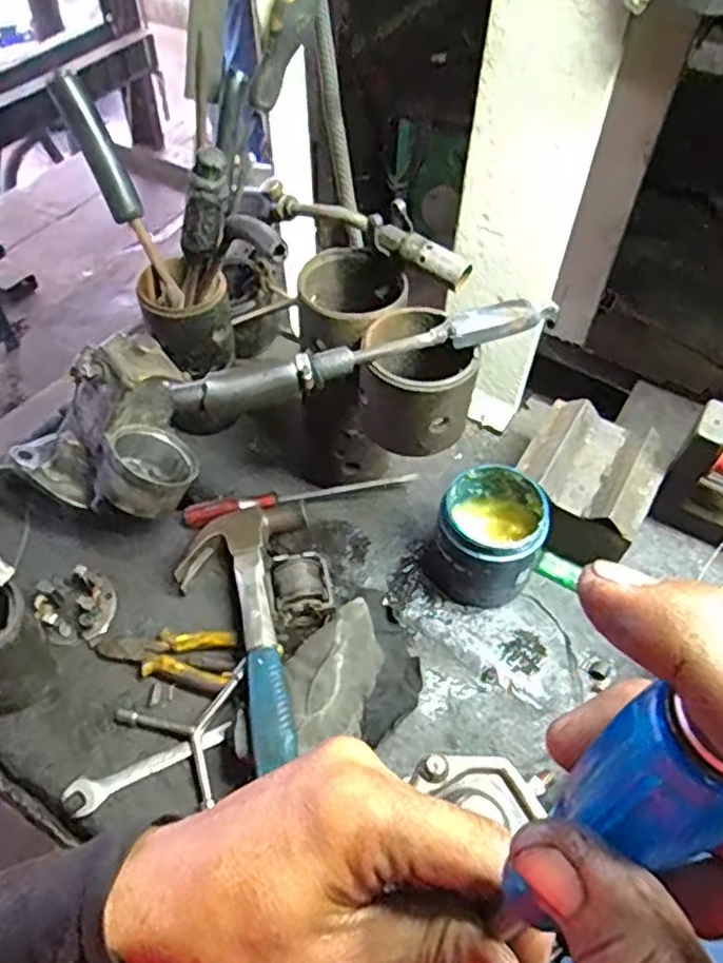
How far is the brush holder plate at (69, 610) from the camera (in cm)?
64.3
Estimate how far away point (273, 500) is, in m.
0.694
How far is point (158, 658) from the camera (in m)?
0.610
